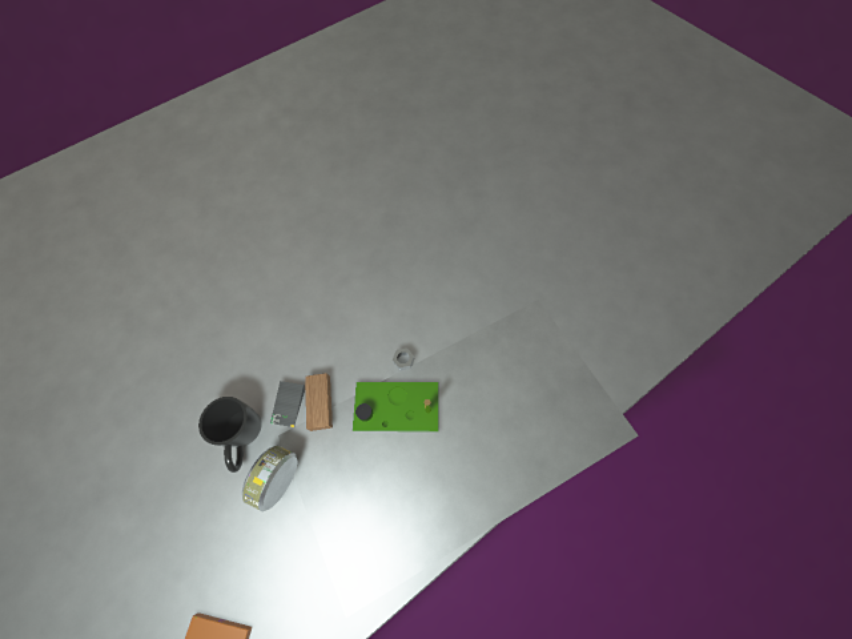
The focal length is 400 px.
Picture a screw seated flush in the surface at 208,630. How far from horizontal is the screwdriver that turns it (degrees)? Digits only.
90
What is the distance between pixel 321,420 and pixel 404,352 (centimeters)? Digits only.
17.0
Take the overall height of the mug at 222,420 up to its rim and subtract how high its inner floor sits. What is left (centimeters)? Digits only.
6.5
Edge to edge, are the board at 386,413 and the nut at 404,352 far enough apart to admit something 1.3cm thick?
Yes.
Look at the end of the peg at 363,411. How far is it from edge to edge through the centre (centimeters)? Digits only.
2.5
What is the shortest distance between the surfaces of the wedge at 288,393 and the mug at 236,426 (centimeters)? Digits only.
1.4
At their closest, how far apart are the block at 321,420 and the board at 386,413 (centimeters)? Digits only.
3.4
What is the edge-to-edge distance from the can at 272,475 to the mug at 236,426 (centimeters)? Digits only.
3.6
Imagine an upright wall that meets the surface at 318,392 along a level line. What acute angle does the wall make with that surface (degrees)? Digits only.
90
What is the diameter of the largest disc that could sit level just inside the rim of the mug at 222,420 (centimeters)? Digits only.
6.2
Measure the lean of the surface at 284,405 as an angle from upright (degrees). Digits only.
78
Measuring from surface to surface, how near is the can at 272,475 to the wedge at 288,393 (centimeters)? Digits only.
4.4
